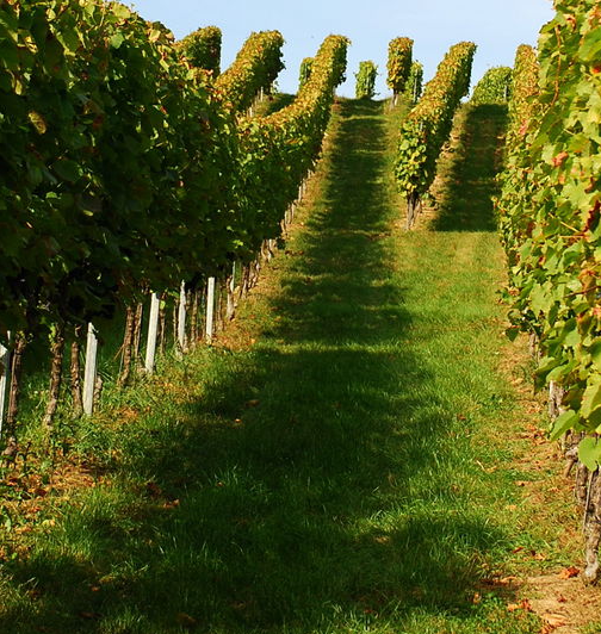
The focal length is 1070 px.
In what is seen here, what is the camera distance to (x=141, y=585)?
21.5 feet

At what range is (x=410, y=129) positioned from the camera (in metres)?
28.5

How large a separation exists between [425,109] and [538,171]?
864 inches

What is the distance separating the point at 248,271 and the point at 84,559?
43.6 feet

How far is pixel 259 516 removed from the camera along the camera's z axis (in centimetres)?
790

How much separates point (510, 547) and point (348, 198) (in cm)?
2531

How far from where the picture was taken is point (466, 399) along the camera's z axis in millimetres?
12003

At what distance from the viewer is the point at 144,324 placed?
56.8 ft

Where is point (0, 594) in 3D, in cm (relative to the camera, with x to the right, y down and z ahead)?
(-172, 159, 624)

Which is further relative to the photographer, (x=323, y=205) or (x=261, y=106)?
(x=261, y=106)

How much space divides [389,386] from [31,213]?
23.2ft

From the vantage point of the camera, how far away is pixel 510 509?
27.7ft

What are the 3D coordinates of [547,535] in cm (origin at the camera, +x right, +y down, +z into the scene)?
(183, 162, 792)

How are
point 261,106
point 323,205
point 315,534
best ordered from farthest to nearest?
point 261,106 > point 323,205 > point 315,534

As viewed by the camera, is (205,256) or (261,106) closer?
(205,256)

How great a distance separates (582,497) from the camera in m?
8.05

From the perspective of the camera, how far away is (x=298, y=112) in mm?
27220

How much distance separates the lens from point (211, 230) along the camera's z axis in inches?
507

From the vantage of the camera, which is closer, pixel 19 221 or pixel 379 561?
pixel 19 221

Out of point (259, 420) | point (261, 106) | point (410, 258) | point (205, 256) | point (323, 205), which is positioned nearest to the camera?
point (259, 420)

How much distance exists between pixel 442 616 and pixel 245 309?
12671 millimetres

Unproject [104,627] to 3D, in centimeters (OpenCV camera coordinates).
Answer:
(-109, 173, 605)

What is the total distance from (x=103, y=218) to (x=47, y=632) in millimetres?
3377
